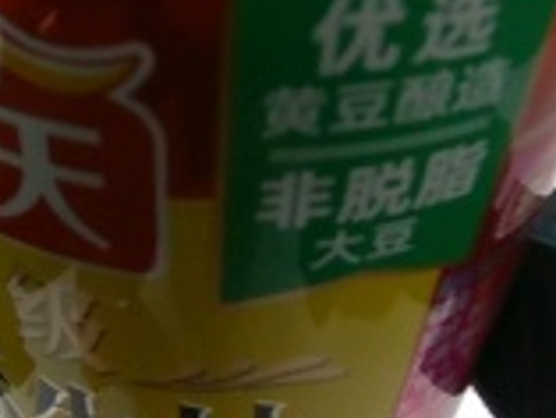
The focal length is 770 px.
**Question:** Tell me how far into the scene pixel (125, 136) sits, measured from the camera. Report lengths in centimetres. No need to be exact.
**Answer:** roughly 4 centimetres

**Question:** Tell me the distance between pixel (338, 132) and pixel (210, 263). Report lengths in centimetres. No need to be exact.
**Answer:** roughly 1 centimetre

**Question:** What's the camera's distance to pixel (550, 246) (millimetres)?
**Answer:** roughly 84 millimetres

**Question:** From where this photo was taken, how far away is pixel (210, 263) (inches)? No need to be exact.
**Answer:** roughly 2 inches

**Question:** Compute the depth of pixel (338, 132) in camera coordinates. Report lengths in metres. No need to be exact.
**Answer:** roughly 0.04 metres

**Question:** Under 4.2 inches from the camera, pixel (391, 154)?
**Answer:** yep

